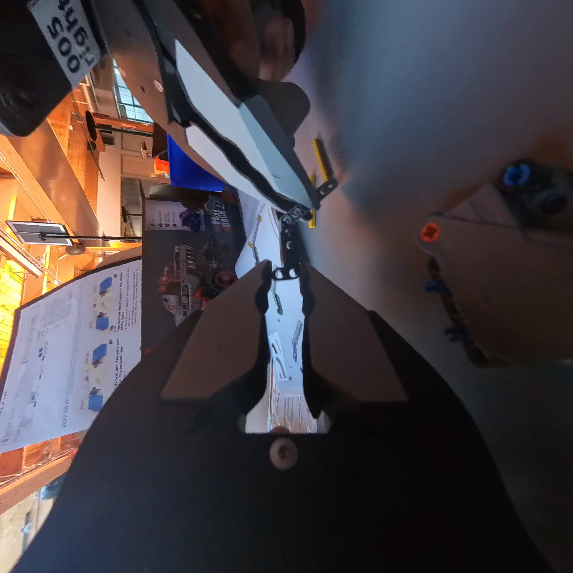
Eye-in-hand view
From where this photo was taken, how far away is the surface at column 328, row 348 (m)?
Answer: It's about 0.079 m away.
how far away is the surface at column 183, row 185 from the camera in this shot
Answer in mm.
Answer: It's 462 mm away.
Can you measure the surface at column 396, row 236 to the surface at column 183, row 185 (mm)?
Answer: Best guess: 458 mm.
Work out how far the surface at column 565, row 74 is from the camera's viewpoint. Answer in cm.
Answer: Maybe 6.7 cm.
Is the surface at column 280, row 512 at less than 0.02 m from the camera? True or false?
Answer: False.
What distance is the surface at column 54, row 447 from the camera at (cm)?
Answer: Roughly 421.4 cm.
